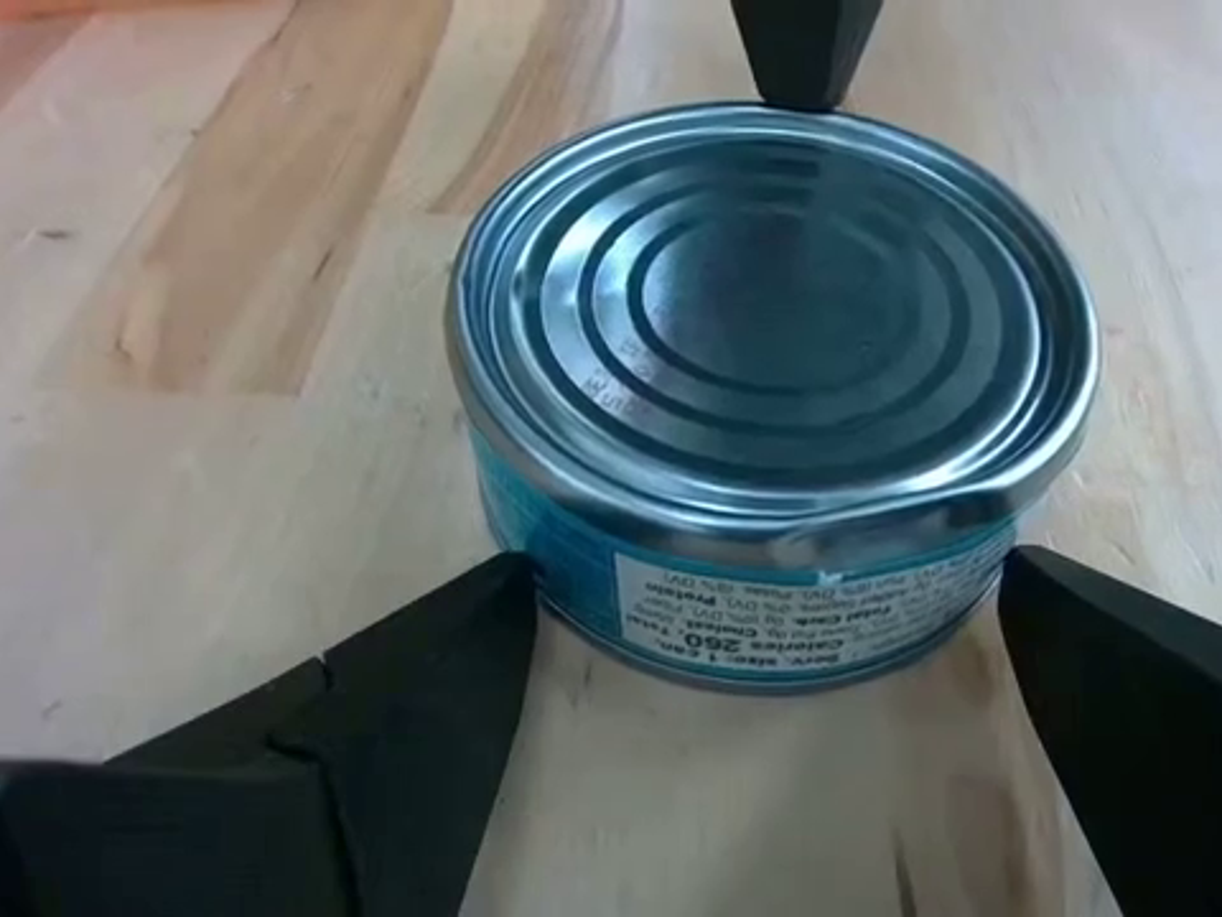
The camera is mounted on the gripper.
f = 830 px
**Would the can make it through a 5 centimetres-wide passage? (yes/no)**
no

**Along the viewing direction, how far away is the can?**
~10.4 centimetres

